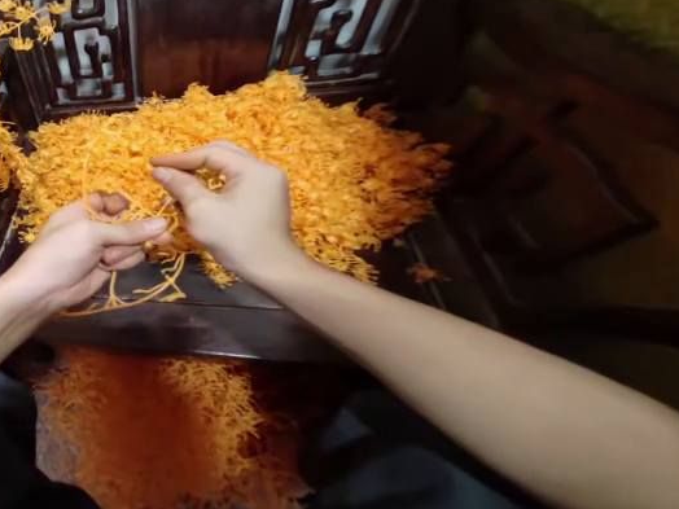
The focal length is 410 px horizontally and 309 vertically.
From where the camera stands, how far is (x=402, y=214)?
642 mm

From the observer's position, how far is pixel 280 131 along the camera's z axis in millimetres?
569

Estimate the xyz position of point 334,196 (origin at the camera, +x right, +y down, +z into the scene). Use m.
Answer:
(0.002, -0.088, 0.579)

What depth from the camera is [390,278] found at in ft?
2.029

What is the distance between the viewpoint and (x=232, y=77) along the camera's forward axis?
0.626 meters

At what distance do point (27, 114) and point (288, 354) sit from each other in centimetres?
58.7

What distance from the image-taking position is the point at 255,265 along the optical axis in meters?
0.294

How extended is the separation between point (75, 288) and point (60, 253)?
3.8 centimetres

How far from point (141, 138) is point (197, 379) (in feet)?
1.458

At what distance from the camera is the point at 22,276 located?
0.711ft

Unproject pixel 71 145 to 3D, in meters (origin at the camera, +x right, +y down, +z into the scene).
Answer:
(-0.322, -0.209, 0.514)

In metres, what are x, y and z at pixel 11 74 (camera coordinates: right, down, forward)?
(-0.404, -0.357, 0.462)

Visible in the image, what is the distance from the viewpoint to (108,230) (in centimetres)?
25.0

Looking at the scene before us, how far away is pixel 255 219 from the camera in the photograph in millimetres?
288

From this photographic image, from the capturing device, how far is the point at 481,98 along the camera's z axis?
60.8 centimetres
